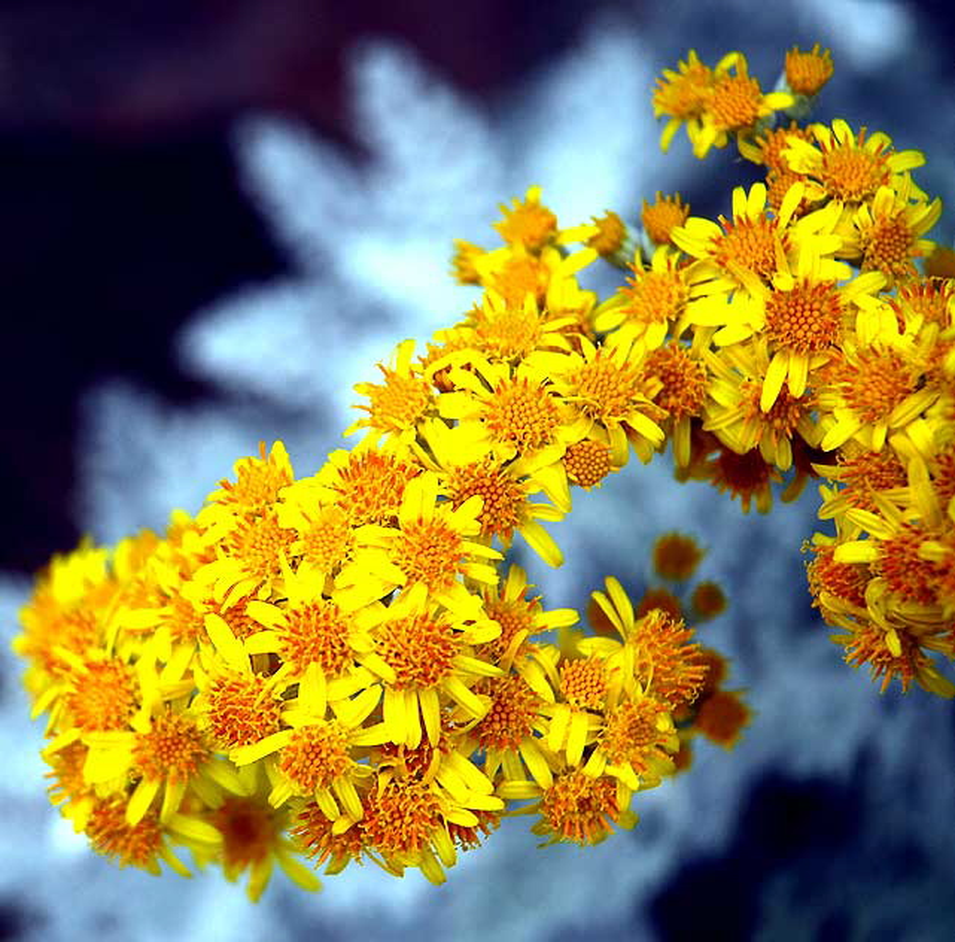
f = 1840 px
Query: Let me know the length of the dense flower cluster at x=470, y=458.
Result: 0.095 meters.
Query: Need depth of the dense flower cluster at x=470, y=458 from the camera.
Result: 0.163 meters.
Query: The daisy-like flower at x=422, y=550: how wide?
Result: 0.013 meters.
